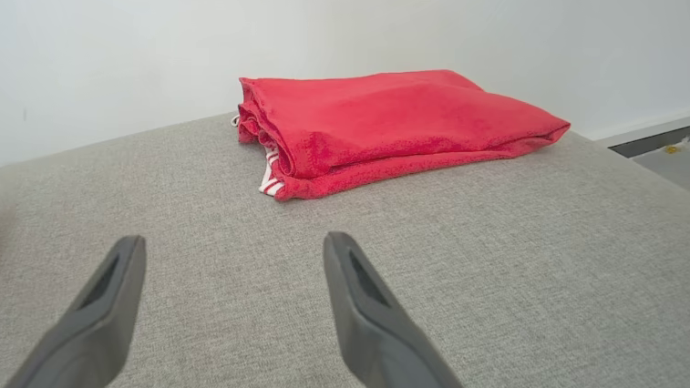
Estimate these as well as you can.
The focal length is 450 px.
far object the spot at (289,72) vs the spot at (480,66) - the spot at (480,66)
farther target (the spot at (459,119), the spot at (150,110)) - the spot at (150,110)
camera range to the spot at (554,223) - 27.3 cm
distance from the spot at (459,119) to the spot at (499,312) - 16.4 cm
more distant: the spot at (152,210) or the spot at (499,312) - the spot at (152,210)
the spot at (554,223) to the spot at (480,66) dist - 52.9 cm
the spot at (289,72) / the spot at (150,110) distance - 20.1 cm
